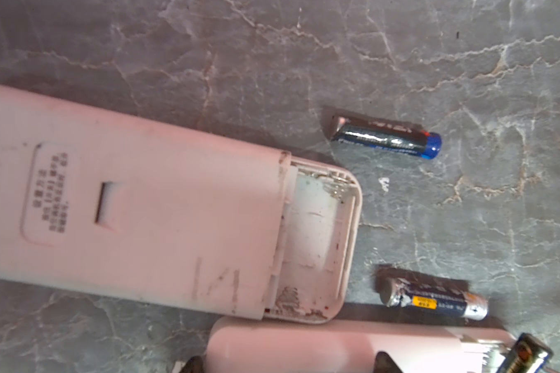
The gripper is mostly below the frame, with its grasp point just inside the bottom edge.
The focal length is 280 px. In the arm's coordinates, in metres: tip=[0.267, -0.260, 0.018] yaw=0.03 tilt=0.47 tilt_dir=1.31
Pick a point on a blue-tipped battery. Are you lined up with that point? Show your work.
Blue-tipped battery: at (373, 133)
Going straight down, the gripper lands at: (286, 372)
Error right in the picture ≈ 0.033 m
Error up in the picture ≈ 0.077 m
Picture right, in the arm's axes = (cos(yaw), sin(yaw)) = (cos(0.03), sin(0.03)) = (1.000, 0.030)
Picture up, in the arm's axes = (-sin(yaw), cos(yaw)) = (-0.030, 1.000)
Move = error right × picture right + error up × picture up = 0.033 × (1.000, 0.030) + 0.077 × (-0.030, 1.000) = (0.031, 0.078) m
Goal = tip + move = (0.267, -0.260) + (0.031, 0.078) = (0.298, -0.182) m
Distance to move = √(0.031² + 0.078²) = 0.084 m
Lined up (within 0.02 m)? 0.084 ≥ 0.02, so no
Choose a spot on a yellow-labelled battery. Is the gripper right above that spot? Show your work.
Yellow-labelled battery: at (428, 303)
Going straight down, the gripper lands at: (286, 372)
Error right in the picture ≈ 0.057 m
Error up in the picture ≈ 0.017 m
Picture right, in the arm's axes = (cos(yaw), sin(yaw)) = (cos(0.03), sin(0.03)) = (1.000, 0.030)
Picture up, in the arm's axes = (-sin(yaw), cos(yaw)) = (-0.030, 1.000)
Move = error right × picture right + error up × picture up = 0.057 × (1.000, 0.030) + 0.017 × (-0.030, 1.000) = (0.056, 0.019) m
Goal = tip + move = (0.267, -0.260) + (0.056, 0.019) = (0.323, -0.241) m
Distance to move = √(0.056² + 0.019²) = 0.059 m
Lined up (within 0.02 m)? 0.059 ≥ 0.02, so no
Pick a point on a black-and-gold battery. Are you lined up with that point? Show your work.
Black-and-gold battery: at (530, 353)
Going straight down, the gripper lands at: (286, 372)
Error right in the picture ≈ 0.093 m
Error up in the picture ≈ -0.001 m
Picture right, in the arm's axes = (cos(yaw), sin(yaw)) = (cos(0.03), sin(0.03)) = (1.000, 0.030)
Picture up, in the arm's axes = (-sin(yaw), cos(yaw)) = (-0.030, 1.000)
Move = error right × picture right + error up × picture up = 0.093 × (1.000, 0.030) + (-0.001) × (-0.030, 1.000) = (0.093, 0.002) m
Goal = tip + move = (0.267, -0.260) + (0.093, 0.002) = (0.360, -0.258) m
Distance to move = √(0.093² + 0.002²) = 0.093 m
Lined up (within 0.02 m)? 0.093 ≥ 0.02, so no
